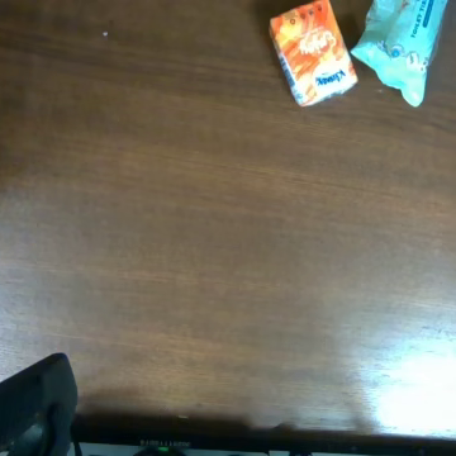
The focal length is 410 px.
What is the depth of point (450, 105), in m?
0.397
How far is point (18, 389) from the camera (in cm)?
7.7
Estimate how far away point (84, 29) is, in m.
0.339
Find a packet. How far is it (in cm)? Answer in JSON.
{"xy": [397, 46], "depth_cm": 33.6}
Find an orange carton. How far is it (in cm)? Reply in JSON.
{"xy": [309, 43], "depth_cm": 34.2}
